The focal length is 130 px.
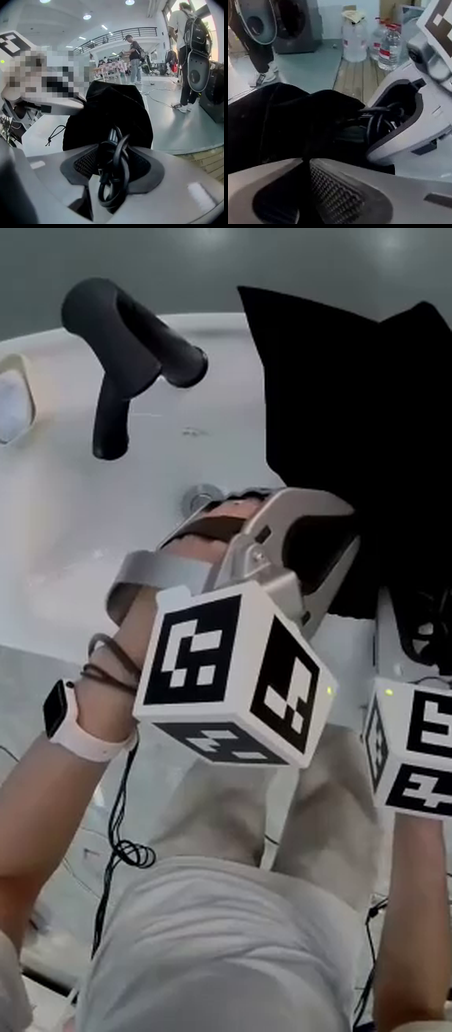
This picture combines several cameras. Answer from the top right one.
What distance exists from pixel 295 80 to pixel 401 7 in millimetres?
1438

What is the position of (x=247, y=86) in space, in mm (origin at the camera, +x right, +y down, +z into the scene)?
(-908, -237, 1102)

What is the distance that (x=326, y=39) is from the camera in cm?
189.2

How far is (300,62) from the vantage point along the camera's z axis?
142.5cm

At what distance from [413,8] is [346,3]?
95.6 centimetres

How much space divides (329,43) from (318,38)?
224 millimetres

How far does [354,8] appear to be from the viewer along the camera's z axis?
5.346 feet

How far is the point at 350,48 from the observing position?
141.3 centimetres

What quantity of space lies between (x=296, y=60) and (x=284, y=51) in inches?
10.93

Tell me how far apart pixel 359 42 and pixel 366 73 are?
0.35 meters

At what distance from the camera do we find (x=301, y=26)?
4.262 ft

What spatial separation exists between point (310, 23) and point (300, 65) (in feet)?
1.66

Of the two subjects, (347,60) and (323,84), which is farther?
(347,60)

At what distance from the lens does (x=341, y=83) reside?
1.24 m

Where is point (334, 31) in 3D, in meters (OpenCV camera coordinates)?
(-0.039, -1.213, 1.800)

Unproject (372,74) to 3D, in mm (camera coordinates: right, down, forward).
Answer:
(342, -371, 1353)

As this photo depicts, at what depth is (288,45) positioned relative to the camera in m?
1.49

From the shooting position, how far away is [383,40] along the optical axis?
1417mm

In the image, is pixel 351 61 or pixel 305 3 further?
pixel 351 61

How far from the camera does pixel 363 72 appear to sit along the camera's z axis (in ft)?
4.51

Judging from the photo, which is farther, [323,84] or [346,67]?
[346,67]
